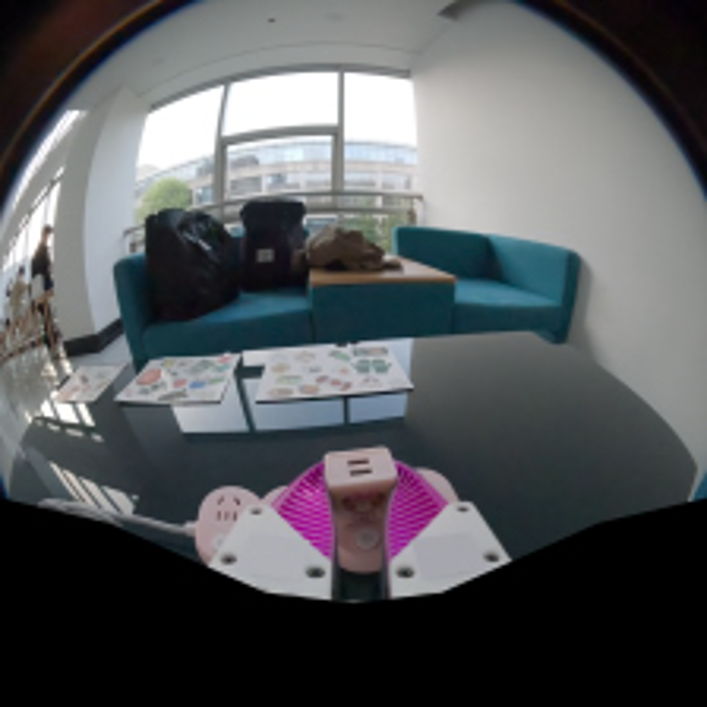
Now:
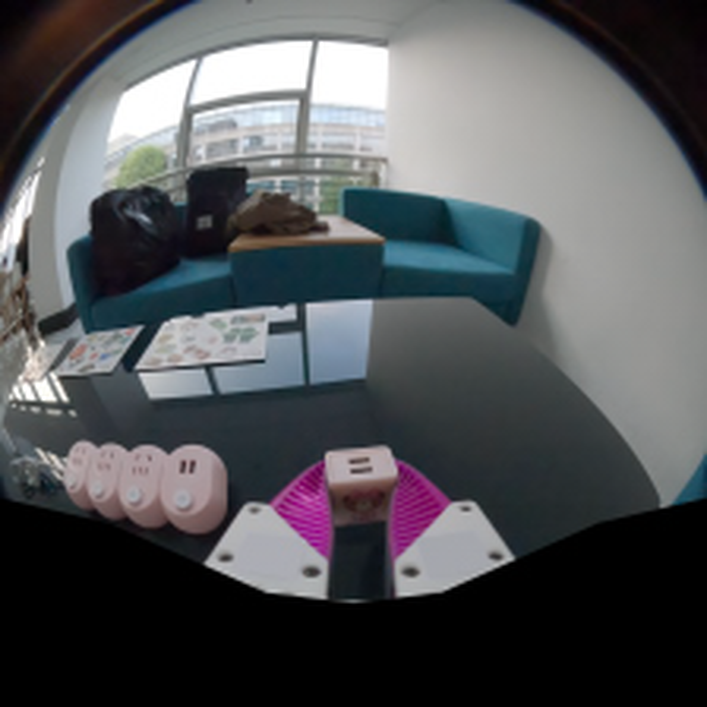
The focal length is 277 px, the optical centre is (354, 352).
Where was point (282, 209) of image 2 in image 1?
[358, 246]
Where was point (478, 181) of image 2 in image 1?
[518, 217]
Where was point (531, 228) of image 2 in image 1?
[573, 261]
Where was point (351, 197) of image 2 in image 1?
[404, 235]
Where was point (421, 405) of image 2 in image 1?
[553, 417]
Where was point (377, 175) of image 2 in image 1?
[414, 212]
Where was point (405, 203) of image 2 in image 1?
[454, 241]
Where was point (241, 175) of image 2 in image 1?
[298, 209]
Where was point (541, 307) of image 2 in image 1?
[584, 335]
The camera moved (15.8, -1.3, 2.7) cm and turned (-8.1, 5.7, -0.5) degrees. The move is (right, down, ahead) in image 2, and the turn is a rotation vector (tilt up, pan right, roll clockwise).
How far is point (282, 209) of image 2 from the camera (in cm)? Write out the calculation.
Match in image 1: (358, 246)
Lens distortion: too large to triangulate
Estimated depth ~ 76.1 cm
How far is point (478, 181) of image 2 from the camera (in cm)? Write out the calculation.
Match in image 1: (518, 217)
Lens distortion: too large to triangulate
Estimated depth ~ 116.5 cm
